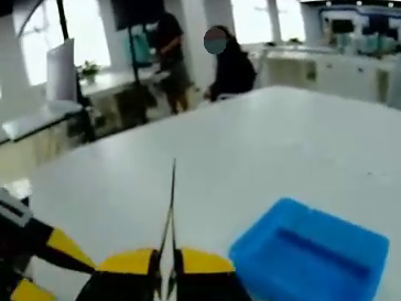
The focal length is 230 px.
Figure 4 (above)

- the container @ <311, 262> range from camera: 0.26 m.
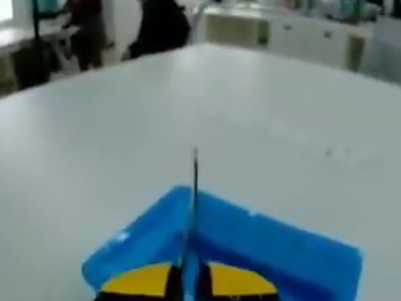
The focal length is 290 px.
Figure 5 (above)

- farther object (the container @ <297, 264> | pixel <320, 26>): Pixel <320, 26>.
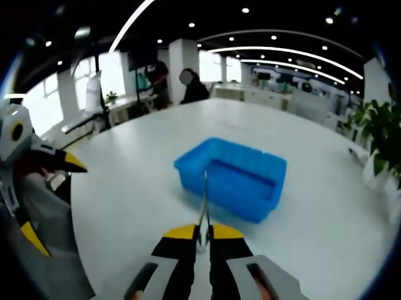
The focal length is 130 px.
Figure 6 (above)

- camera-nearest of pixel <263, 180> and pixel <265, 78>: Pixel <263, 180>.
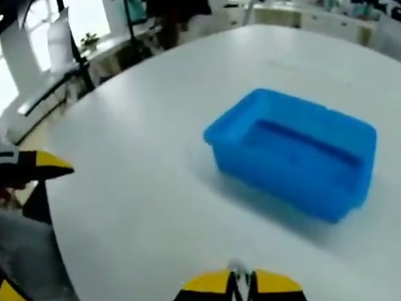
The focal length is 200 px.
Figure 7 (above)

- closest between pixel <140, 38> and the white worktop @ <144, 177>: The white worktop @ <144, 177>.
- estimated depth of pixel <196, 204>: 0.21 m.
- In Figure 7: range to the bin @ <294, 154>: 0.23 m.
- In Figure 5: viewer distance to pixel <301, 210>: 0.30 m.
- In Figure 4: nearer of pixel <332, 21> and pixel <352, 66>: Pixel <352, 66>.
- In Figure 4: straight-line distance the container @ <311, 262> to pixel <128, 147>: 0.55 m.
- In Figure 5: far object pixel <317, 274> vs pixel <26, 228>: Pixel <26, 228>.
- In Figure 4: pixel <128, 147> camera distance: 0.64 m.
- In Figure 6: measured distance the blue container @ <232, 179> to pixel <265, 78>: 5.40 m.
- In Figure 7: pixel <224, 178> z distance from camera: 0.23 m.
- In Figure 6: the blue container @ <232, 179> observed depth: 0.25 m.
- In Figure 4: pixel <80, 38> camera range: 3.40 m.
